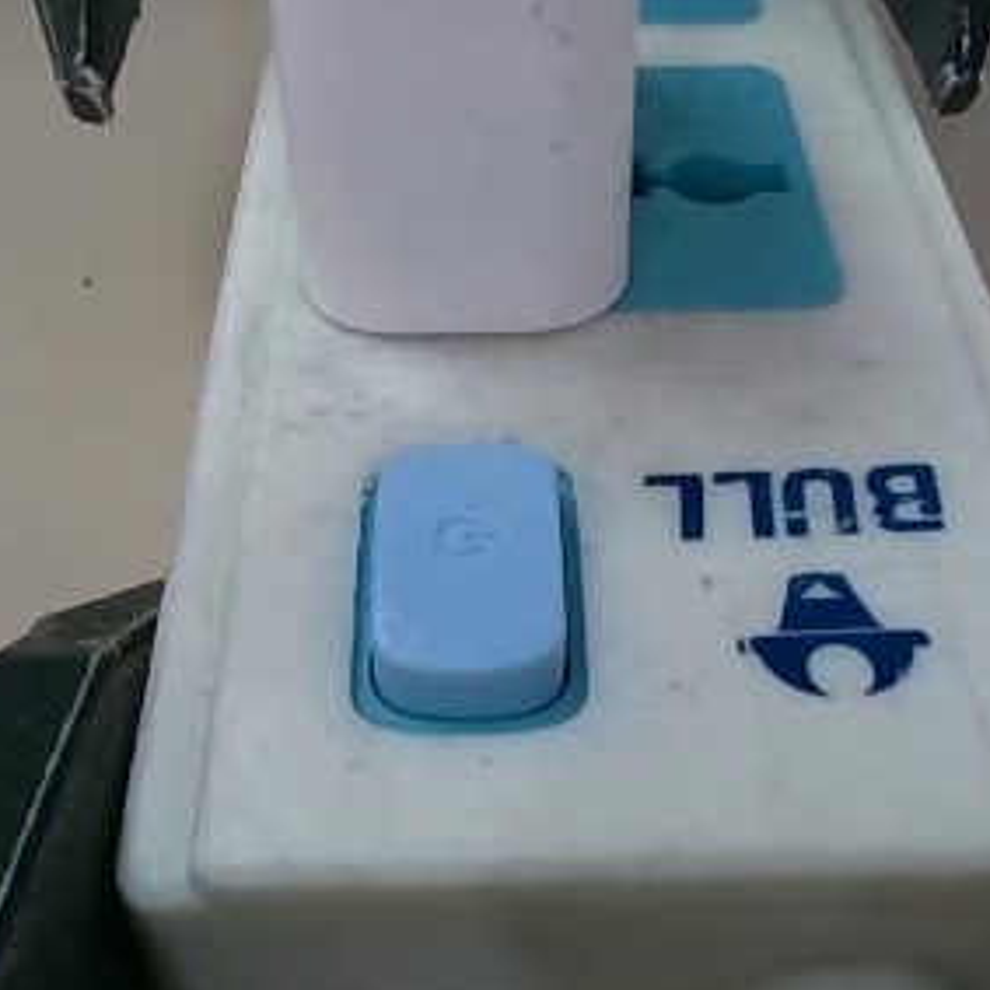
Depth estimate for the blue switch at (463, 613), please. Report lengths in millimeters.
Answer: 73 millimeters
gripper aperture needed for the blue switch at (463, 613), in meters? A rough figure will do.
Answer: 0.01 meters
